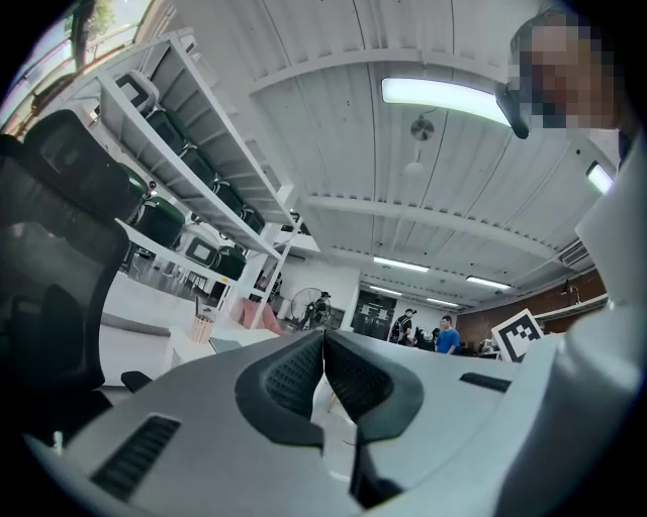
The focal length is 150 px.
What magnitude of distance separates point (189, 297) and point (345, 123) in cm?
469.3

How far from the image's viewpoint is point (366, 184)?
226.3 cm

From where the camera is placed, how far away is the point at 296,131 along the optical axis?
69.44 inches

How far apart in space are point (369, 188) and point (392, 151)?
0.741 metres

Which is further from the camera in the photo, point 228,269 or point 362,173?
point 362,173

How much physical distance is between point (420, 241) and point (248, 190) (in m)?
3.370

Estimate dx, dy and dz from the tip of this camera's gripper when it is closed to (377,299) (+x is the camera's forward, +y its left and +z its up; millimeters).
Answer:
(5560, -2146, -1677)

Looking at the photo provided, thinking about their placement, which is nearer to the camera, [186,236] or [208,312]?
[208,312]

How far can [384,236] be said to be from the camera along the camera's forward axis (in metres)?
3.434

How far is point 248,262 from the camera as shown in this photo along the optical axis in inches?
74.13

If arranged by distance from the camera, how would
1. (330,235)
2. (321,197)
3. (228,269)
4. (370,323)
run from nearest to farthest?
(228,269)
(321,197)
(330,235)
(370,323)

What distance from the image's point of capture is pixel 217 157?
1.086 m

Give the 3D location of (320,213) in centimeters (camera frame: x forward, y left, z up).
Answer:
(345.1, 3.6, 96.7)

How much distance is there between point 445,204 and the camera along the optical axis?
1.971 meters

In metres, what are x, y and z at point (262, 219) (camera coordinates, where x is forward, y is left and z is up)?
(1.508, 0.625, 0.373)

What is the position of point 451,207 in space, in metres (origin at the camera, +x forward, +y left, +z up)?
(1.968, -2.064, 0.769)

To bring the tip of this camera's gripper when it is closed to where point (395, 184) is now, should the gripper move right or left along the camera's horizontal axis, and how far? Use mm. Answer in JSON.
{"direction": "right", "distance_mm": 1093}

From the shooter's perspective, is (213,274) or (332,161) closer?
(213,274)

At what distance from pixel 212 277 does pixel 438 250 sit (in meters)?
4.101

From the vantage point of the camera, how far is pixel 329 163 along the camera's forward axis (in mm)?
2122

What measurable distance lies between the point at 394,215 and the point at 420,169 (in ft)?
3.474

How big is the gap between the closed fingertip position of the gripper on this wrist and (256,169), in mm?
1373

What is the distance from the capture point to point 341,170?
218.0 centimetres

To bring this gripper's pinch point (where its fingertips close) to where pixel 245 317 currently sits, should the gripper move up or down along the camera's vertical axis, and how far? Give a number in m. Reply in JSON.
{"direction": "down", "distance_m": 0.777}

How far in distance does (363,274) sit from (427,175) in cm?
451.6

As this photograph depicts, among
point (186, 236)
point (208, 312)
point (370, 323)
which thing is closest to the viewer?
point (208, 312)

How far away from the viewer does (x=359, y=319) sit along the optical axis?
5520mm
